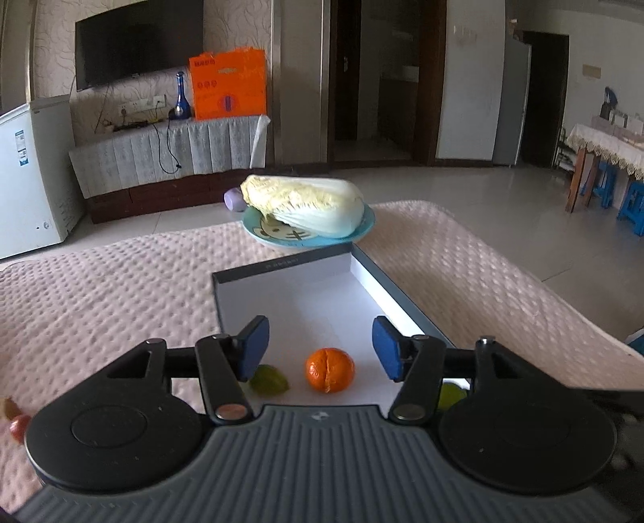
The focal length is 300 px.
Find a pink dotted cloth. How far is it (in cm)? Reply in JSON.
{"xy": [100, 298], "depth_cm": 32.4}
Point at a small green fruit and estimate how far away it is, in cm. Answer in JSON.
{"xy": [269, 379], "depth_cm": 22.5}
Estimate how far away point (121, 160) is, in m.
1.371
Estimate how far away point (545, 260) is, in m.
1.358
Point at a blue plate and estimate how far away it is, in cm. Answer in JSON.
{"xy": [364, 229], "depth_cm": 43.1}
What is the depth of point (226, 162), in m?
1.594
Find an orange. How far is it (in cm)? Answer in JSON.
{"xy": [330, 369], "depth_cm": 22.6}
